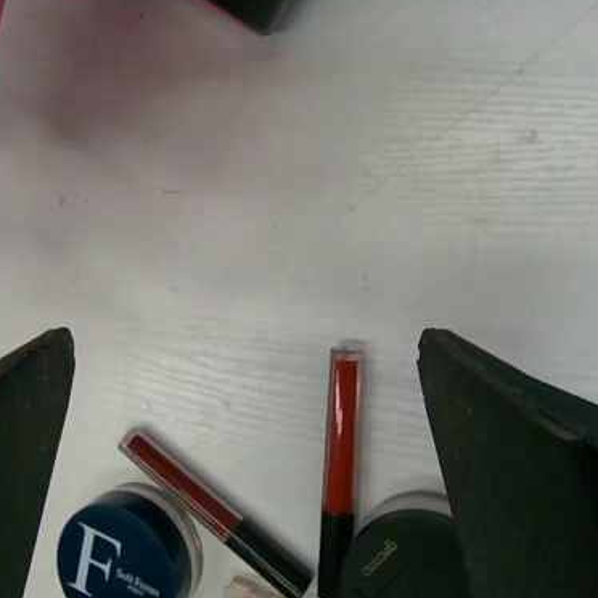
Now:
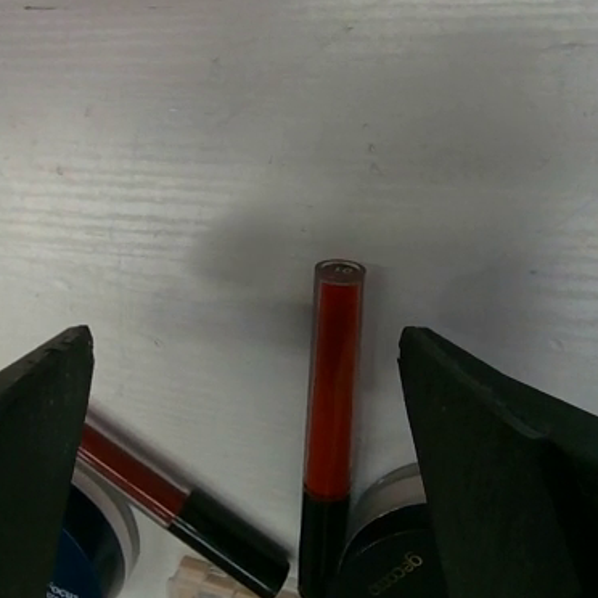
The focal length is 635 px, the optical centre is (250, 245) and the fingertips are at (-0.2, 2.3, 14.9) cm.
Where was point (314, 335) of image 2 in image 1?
[330, 394]
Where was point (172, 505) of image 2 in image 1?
[229, 526]
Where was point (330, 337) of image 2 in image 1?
[340, 395]
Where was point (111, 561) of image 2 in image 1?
[183, 567]
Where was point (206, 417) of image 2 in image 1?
[257, 460]
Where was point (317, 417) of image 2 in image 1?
[331, 453]
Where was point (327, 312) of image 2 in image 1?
[338, 378]
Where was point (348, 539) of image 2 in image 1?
[351, 544]
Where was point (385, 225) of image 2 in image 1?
[375, 324]
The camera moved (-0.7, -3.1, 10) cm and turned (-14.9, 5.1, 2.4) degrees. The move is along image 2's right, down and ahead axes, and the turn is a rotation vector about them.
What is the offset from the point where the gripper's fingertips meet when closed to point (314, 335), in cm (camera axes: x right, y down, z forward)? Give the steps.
Match in image 1: (330, 394)
Lens distortion: small
With the camera's turn undone = (330, 394) rotated by (14.9, -5.1, -2.4) degrees = (274, 224)
Disparity in y = 224 − 335 = -111 px
Pixels from centre = 224 − 245 = -21 px
Depth = (focal length × move down − pixels from centre × move ahead) ÷ disparity = (635 × (-3.1) − (-21) × 10) ÷ (-111) = (-1968.5 − (-210)) ÷ (-111) = -1758.5 ÷ (-111) = 15.8 cm
Right of the camera = (x − centre x) × depth ÷ focal length = (314 − 250) × 15.8 ÷ 635 = 1.6 cm
Down from the camera = (y − centre y) × depth ÷ focal length = (335 − 245) × 15.8 ÷ 635 = 2.2 cm
From the fingertips = (right, down, depth) − fingertips = (1.6, 2.2, 15.8) − (-0.2, 2.3, 14.9) = (1.8, -0.1, 0.9) cm
Between the fingers? maybe
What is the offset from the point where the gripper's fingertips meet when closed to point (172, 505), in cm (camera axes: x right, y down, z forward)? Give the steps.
Match in image 1: (229, 526)
Lens distortion: small
With the camera's turn undone = (229, 526) rotated by (14.9, -5.1, -2.4) degrees = (183, 348)
Disparity in y = 348 − 505 = -157 px
Pixels from centre = 348 − 245 = 103 px
Depth = (focal length × move down − pixels from centre × move ahead) ÷ disparity = (635 × (-3.1) − 103 × 10) ÷ (-157) = (-1968.5 − 1030) ÷ (-157) = -2998.5 ÷ (-157) = 19.1 cm
Right of the camera = (x − centre x) × depth ÷ focal length = (172 − 250) × 19.1 ÷ 635 = -2.3 cm
Down from the camera = (y − centre y) × depth ÷ focal length = (505 − 245) × 19.1 ÷ 635 = 7.8 cm
From the fingertips = (right, down, depth) − fingertips = (-2.3, 7.8, 19.1) − (-0.2, 2.3, 14.9) = (-2.1, 5.5, 4.2) cm
Between the fingers? no
